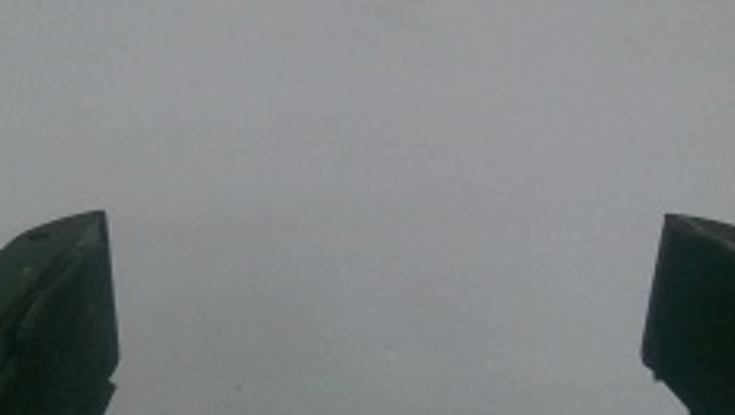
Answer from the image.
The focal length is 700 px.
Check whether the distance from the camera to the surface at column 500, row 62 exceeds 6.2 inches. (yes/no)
yes
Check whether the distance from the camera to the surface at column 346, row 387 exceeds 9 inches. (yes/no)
no
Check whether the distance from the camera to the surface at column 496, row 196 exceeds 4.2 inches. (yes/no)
yes
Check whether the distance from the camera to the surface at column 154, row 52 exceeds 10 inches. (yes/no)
no
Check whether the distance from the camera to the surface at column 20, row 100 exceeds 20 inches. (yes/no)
no
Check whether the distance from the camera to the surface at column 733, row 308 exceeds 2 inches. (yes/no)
yes
